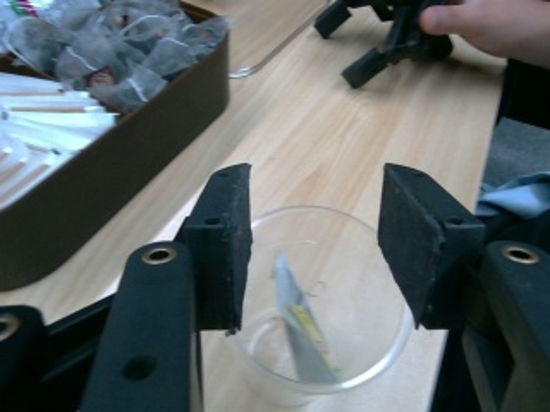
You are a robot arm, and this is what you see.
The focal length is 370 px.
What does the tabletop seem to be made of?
Light wood or wood laminate
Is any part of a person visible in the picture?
Yes, part of a hand can be seen.
How far apart, point to point, are the small sachet near (303,321) and the dark compartment box near (81,198)?
15.0 cm
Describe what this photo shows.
A black two-jaw gripper reaches over a light wooden table, with a clear cup holding a small packet between its jaws. To the left is a dark box filled with wrapped packets and thin white sticks or sachets. At the top right, a hand is next to another black device.
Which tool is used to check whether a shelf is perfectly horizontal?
A spirit level
